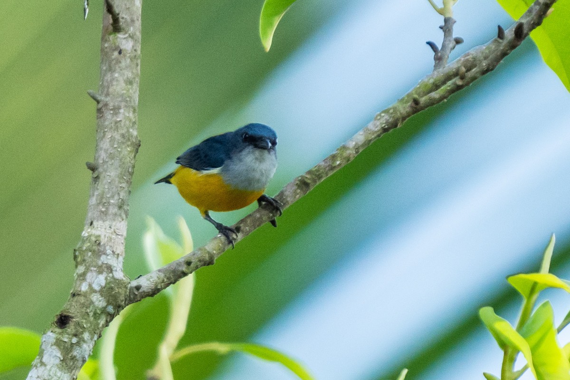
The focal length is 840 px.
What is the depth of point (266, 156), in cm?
50.9
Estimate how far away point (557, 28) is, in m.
0.383
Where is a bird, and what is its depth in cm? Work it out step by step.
Location: (228, 173)
Edges: (184, 198), (276, 145)
Size in pixels = √((276 - 184)² + (198 - 145)²) = 106 px
Real size ≈ 6.6 cm
Depth = focal length · real size / size in pixels = 840 · 6.6 / 106 = 52.3 cm
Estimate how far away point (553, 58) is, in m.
0.383
